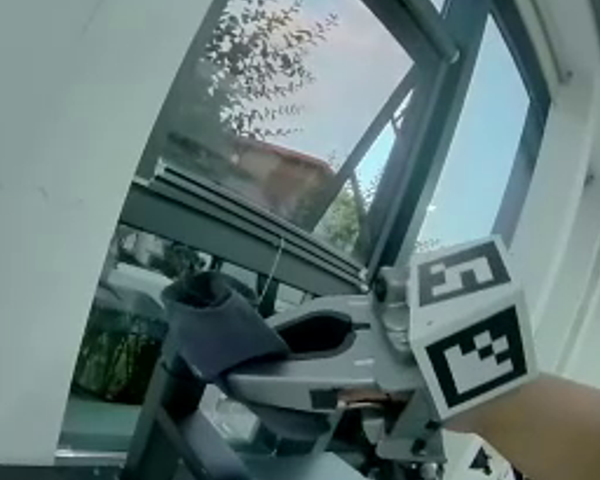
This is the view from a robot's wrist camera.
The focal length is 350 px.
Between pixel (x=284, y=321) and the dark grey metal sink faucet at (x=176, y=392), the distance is 5.0 inches.
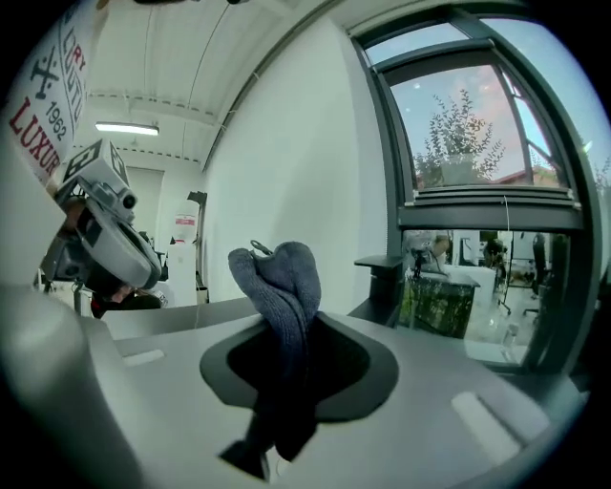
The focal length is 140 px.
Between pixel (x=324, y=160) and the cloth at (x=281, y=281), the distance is 15.6 inches.
